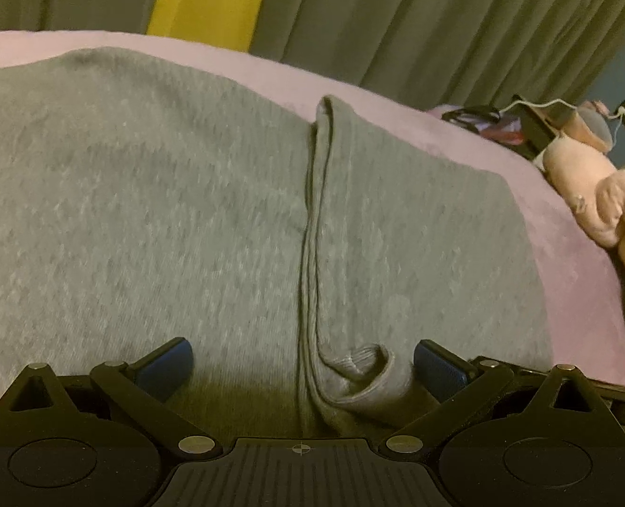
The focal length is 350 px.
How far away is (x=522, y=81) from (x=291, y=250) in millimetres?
1409

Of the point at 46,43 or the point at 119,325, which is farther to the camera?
the point at 46,43

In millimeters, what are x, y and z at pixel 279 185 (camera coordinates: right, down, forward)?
(-18, -38, 196)

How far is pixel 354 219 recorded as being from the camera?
7.72 inches

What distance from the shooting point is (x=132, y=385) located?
79 millimetres

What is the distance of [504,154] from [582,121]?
245mm

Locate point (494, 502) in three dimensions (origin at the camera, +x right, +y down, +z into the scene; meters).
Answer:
(0.031, 0.041, 0.042)

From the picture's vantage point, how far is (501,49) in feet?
3.20

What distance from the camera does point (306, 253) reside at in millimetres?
176

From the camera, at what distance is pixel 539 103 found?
1.16m

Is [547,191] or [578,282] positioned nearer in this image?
[578,282]

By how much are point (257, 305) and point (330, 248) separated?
47 millimetres

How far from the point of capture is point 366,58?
0.97 meters

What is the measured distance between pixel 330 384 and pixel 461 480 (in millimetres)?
97

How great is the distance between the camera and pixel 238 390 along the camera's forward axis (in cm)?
13.5

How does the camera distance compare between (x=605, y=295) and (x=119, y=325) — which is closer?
(x=119, y=325)

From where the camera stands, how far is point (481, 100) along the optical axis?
1145mm

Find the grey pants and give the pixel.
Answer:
(111,229)
